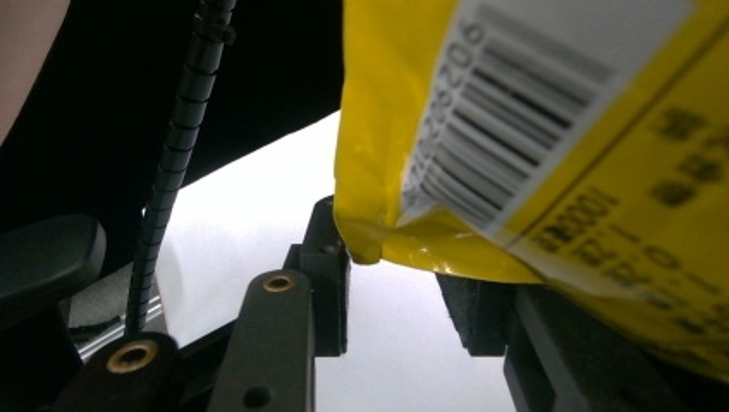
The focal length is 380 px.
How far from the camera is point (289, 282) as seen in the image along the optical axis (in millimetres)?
73

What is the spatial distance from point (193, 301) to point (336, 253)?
256mm

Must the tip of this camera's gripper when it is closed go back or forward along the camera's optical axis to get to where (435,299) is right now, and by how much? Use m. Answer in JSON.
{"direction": "forward", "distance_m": 0.130}

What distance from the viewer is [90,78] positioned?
2.446ft

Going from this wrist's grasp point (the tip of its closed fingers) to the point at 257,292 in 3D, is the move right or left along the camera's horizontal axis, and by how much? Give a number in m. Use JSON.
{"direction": "left", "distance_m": 0.029}

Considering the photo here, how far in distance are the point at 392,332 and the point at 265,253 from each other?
13.2cm

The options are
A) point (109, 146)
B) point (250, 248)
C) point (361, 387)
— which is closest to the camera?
point (361, 387)

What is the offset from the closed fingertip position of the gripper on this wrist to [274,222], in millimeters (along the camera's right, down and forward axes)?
(-89, 9, 223)

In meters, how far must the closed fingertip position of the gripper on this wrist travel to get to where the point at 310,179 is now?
0.264

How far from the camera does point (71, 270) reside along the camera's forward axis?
0.813 feet

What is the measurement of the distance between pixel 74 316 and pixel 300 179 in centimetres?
133.3

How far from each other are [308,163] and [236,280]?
14.4 cm

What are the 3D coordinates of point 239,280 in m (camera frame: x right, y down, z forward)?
(-0.098, 0.060, 0.296)

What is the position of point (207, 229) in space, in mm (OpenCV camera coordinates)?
(-147, 22, 350)

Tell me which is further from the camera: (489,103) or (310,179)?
(310,179)

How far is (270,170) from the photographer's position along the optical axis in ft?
1.296

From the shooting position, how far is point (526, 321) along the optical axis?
0.223 ft

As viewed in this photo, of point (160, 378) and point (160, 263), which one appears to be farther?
point (160, 263)

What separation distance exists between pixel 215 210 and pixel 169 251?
57 mm

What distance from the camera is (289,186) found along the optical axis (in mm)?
367

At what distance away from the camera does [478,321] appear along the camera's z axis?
8.0cm

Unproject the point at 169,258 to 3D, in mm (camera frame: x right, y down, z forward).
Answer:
(-175, 48, 335)

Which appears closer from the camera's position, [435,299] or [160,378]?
[160,378]

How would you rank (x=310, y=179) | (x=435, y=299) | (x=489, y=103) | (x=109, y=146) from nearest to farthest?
1. (x=489, y=103)
2. (x=435, y=299)
3. (x=310, y=179)
4. (x=109, y=146)

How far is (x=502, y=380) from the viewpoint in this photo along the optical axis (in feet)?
0.653

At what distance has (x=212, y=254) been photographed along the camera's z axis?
1.066 ft

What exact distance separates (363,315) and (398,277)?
0.118ft
